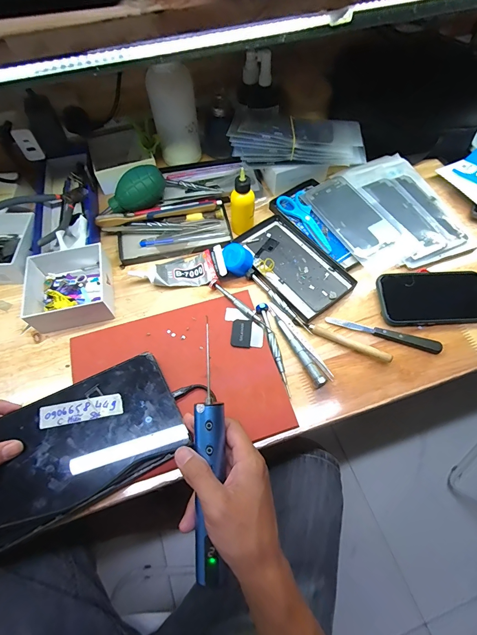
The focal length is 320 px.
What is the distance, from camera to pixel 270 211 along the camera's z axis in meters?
0.552

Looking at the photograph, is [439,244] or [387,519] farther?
[387,519]

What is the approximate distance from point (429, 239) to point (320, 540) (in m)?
0.470

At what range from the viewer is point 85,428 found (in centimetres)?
35.5

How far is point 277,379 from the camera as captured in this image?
39.9cm

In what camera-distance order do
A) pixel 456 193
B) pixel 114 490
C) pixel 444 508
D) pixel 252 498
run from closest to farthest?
pixel 252 498 < pixel 114 490 < pixel 456 193 < pixel 444 508

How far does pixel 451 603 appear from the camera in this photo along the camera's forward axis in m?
0.840

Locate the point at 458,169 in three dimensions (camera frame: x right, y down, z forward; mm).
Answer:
(374, -253, 548)

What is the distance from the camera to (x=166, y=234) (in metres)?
0.513

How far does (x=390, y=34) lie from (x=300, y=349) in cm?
64.5

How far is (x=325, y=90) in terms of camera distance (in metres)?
0.556

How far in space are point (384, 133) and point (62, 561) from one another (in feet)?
2.884

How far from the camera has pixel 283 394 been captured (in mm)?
390

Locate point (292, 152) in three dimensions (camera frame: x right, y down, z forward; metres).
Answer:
(0.083, -0.256, 0.497)

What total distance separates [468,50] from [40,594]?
3.726ft

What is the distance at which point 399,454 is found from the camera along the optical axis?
101.2 centimetres

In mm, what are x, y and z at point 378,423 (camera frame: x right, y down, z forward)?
(443, 336, 1017)

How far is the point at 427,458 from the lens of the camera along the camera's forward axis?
1.000 metres

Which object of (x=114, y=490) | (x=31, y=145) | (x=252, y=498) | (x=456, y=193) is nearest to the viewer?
(x=252, y=498)

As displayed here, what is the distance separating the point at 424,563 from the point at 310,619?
2.967 feet

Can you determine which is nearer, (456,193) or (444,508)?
(456,193)

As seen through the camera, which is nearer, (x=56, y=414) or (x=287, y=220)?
(x=56, y=414)

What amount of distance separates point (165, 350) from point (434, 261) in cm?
40.8
